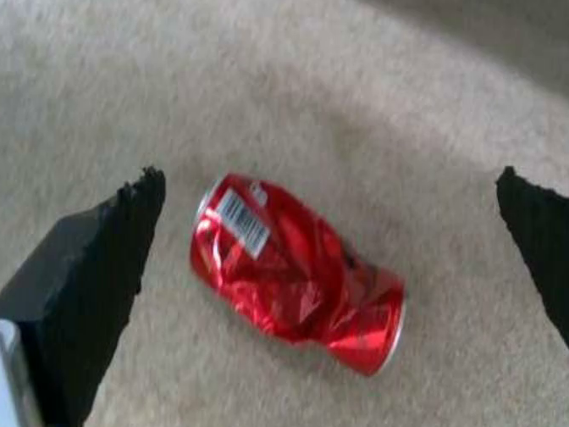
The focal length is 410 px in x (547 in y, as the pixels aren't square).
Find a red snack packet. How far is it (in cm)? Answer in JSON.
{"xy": [273, 257], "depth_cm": 24.5}
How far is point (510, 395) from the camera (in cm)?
27.9
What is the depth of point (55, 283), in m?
0.075
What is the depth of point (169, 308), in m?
0.265
